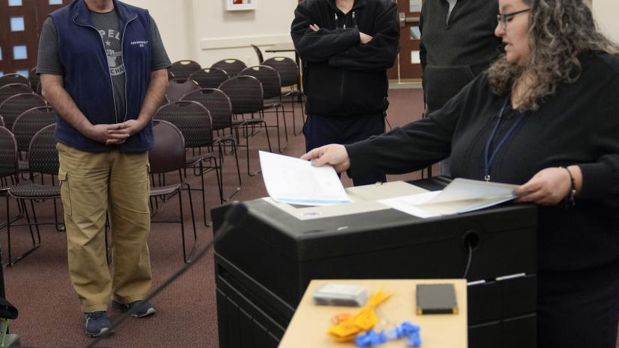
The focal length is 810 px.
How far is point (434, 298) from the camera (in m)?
1.425
